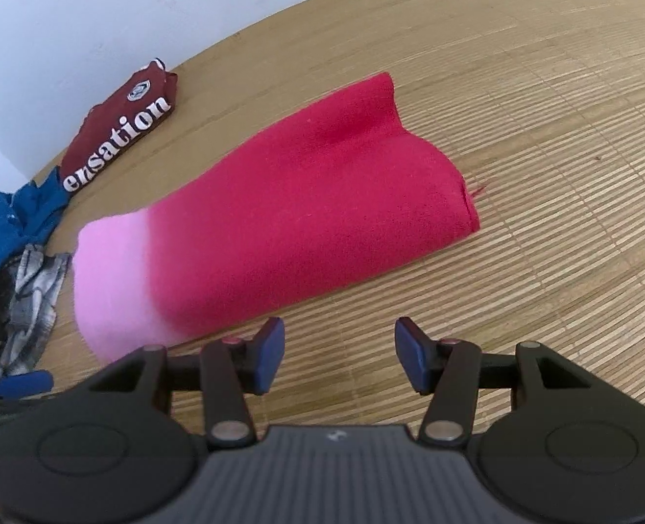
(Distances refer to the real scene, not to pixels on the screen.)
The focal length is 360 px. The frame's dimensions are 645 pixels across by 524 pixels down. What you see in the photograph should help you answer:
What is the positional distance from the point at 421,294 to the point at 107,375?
0.546 ft

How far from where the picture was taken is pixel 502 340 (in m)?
0.166

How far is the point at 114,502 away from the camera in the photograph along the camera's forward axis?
4.0cm

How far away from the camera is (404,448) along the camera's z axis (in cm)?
5.4

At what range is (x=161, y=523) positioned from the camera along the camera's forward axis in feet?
0.123

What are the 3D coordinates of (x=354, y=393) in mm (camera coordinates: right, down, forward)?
(17, 69, 182)

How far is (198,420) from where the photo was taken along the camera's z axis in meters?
0.203

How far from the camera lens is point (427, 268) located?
20.9cm

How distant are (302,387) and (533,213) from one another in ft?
0.583

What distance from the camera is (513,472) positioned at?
0.045m

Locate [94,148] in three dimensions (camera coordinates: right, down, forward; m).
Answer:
(-0.361, -0.181, 0.472)

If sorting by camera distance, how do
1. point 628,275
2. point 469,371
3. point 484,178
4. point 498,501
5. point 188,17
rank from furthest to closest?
point 188,17 → point 484,178 → point 628,275 → point 469,371 → point 498,501

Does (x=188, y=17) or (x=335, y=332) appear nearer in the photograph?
(x=335, y=332)

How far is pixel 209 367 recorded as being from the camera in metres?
0.085

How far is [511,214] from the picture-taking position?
209 mm

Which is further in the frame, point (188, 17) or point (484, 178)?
point (188, 17)

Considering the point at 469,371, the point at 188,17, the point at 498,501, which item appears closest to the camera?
the point at 498,501

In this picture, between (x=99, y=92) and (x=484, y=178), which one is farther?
(x=99, y=92)

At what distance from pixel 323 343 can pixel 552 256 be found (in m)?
0.144

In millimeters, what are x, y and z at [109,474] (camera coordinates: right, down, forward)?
(-36, 35, 45)

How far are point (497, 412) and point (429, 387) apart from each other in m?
0.076

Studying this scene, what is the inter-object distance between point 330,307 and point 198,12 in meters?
0.660
